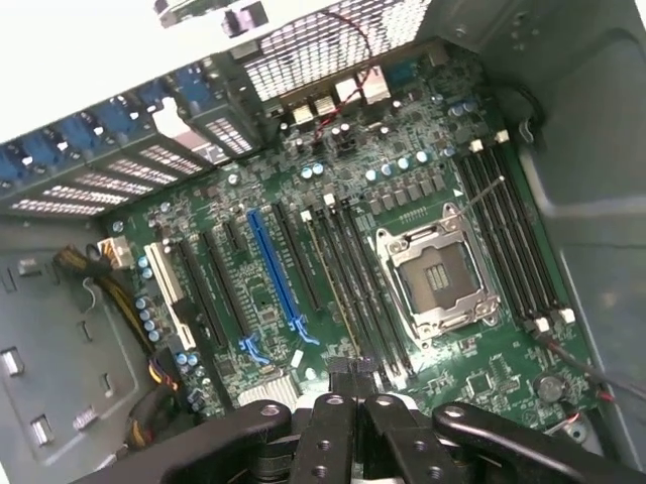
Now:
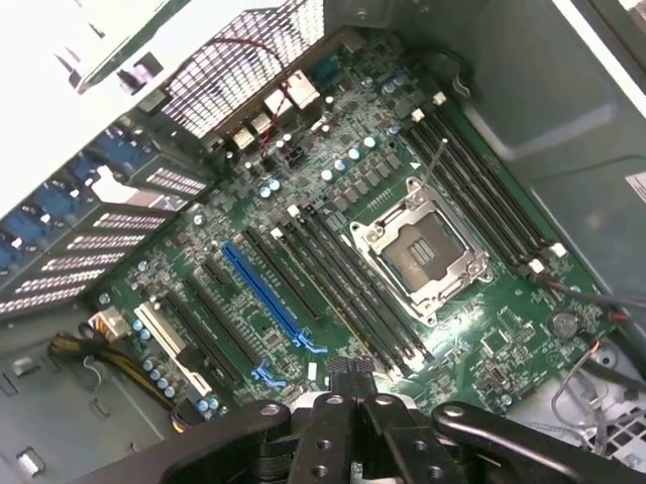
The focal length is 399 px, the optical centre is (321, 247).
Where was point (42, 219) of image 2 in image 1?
[95, 130]
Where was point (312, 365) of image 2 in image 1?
[298, 353]
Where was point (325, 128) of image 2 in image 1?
[384, 130]
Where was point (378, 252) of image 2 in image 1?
[396, 264]
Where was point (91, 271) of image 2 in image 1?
[116, 196]
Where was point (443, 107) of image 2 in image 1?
[502, 145]
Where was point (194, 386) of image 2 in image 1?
[179, 338]
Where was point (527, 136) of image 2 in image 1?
[576, 199]
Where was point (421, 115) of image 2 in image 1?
[479, 147]
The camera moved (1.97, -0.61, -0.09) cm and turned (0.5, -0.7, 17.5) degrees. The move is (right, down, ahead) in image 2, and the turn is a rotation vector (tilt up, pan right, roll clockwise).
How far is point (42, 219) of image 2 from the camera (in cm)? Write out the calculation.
In image 1: (95, 130)
Lens distortion: small
Without the rotation = (95, 130) rotated by (-0.5, 0.7, -17.5) degrees = (78, 206)
Shift in x = 78 - 42 = 36 px
Pixels from centre = 78 - 321 = -243 px
Depth = (focal length * move right - pixels from centre * move ahead) / shift = (399 * 1.97 - (-243) * (-0.09)) / 36 = (786.03 - 21.87) / 36 = 764.16 / 36 = 21.2 cm
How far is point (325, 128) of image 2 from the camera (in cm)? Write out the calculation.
In image 1: (384, 130)
Lens distortion: small
Without the rotation = (384, 130) rotated by (-0.5, 0.7, -17.5) degrees = (351, 119)
Shift in x = 351 - 325 = 26 px
Pixels from centre = 351 - 321 = 30 px
Depth = (focal length * move right - pixels from centre * move ahead) / shift = (399 * 1.97 - 30 * (-0.09)) / 26 = (786.03 - (-2.7)) / 26 = 788.73 / 26 = 30.3 cm
